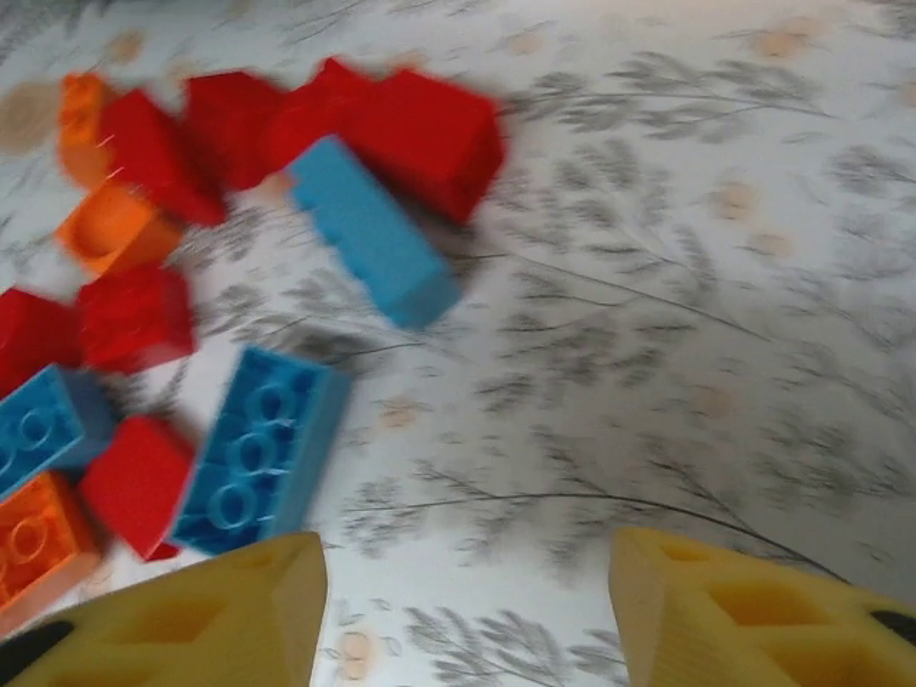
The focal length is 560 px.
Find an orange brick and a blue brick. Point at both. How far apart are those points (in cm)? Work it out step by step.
Orange brick: pixel (49, 551), depth: about 17.7 cm
Blue brick: pixel (405, 275), depth: about 16.3 cm
Offset across the image: about 14.4 cm
Depth offset = 17.7 - 16.3 = 1.4 cm
Distance = sqrt(offset across the image^2 + depth offset^2) = sqrt(14.4^2 + 1.4^2) = 14.5 cm
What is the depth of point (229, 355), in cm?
20.5
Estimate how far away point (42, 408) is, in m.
0.190
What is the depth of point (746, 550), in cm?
15.6
